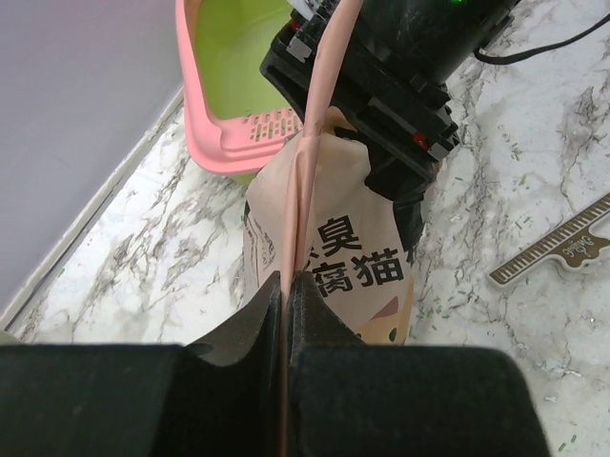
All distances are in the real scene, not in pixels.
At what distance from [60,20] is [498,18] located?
0.49 metres

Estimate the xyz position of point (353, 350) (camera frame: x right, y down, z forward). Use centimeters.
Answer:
(0.4, 1.0, 3.3)

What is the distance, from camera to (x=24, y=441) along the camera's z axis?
2.9 centimetres

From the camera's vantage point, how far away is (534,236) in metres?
0.35

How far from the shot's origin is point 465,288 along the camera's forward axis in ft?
1.14

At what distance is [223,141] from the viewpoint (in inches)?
14.57

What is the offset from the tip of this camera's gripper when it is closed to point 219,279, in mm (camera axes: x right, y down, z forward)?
(-93, 33, 273)

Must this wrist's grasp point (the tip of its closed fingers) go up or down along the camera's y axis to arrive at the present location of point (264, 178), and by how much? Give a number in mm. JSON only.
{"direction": "up", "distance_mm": 43}

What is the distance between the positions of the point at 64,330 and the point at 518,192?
1.769ft

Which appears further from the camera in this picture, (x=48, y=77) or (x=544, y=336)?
(x=48, y=77)

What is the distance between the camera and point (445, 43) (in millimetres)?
153

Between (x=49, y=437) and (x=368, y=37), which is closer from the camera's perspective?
(x=49, y=437)

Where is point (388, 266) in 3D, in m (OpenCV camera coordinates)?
(0.046, 0.019, 0.214)

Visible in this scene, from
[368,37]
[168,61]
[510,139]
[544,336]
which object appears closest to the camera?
[368,37]

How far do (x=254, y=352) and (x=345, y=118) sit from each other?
131 mm

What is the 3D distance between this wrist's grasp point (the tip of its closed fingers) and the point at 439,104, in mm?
106

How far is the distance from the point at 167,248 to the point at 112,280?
80 mm

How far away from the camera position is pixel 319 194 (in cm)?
17.5

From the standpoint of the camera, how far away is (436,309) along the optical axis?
346 millimetres

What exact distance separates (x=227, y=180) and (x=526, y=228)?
13.49 inches

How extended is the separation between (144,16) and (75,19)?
94 mm

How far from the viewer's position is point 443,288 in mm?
352

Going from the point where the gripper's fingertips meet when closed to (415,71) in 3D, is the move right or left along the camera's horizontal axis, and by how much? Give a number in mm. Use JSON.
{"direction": "right", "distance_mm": 53}

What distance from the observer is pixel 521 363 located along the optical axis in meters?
0.31

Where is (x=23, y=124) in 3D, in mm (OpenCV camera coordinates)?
(-337, -129, 436)

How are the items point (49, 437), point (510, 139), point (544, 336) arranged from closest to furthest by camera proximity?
point (49, 437) < point (544, 336) < point (510, 139)
